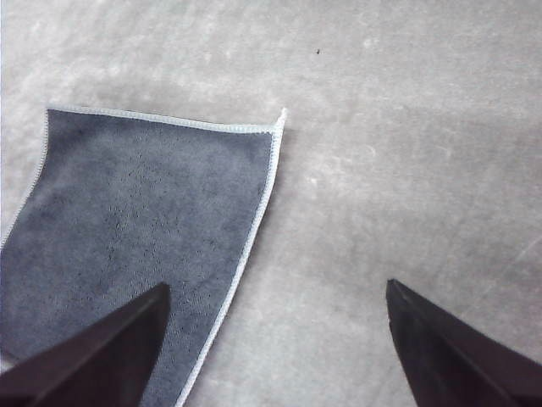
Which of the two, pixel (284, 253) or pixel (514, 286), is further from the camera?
Pixel (284, 253).
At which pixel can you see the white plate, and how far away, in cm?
No white plate in view, so I can't say.
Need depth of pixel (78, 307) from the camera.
About 29.5 cm.
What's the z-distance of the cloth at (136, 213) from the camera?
About 31.1 cm.
